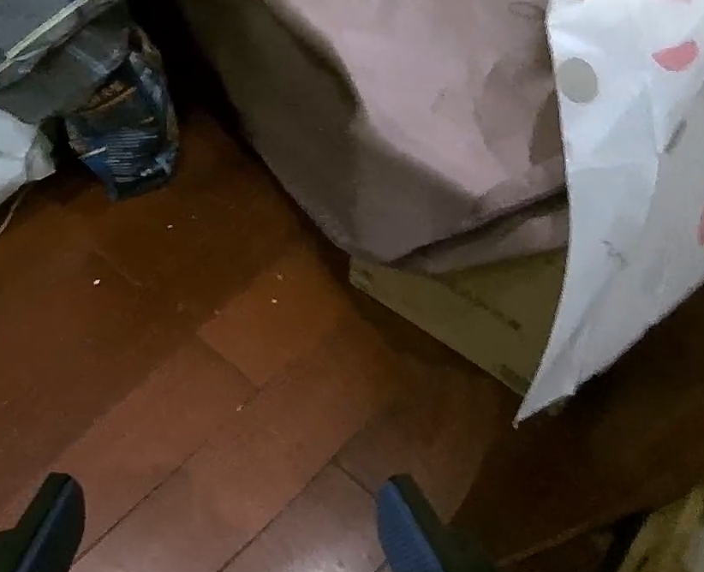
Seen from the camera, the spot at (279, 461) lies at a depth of 55.5 centimeters.
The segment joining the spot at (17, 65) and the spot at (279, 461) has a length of 57.0 centimeters.
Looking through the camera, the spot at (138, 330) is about 64.7 centimeters away.
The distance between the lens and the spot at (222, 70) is 70.6 centimeters.
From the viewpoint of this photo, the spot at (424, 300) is 60.0 centimeters away.
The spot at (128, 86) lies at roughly 63.6 centimeters from the camera.
